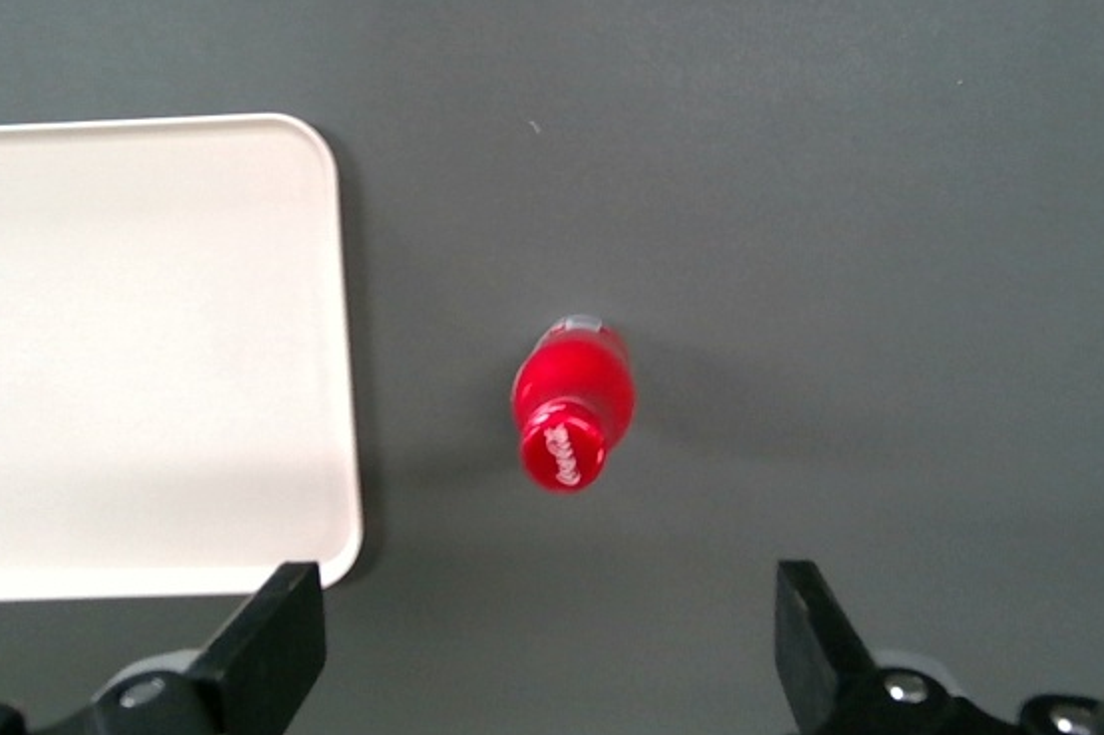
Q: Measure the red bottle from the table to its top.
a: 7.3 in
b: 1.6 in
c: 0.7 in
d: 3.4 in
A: a
